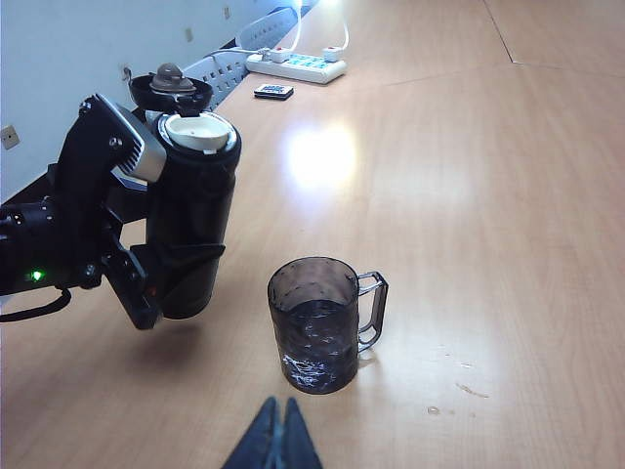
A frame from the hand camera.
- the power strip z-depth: 1.18 meters
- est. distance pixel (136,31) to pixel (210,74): 2.30 meters
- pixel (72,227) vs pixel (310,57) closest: pixel (72,227)
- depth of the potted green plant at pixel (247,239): not in view
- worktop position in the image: (507,243)
